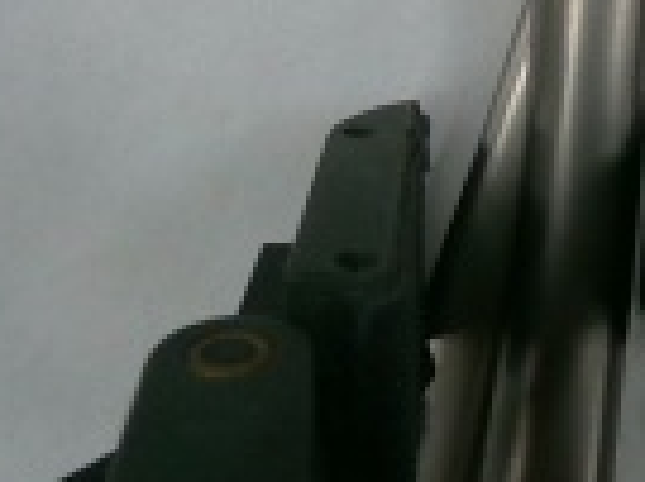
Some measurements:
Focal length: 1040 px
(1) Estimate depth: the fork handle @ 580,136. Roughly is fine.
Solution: 3 inches
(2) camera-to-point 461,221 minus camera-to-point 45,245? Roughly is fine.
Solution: -1 inch
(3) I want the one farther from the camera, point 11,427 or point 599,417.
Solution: point 11,427
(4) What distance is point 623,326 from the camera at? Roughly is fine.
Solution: 4 inches
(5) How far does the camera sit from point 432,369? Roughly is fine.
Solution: 4 inches
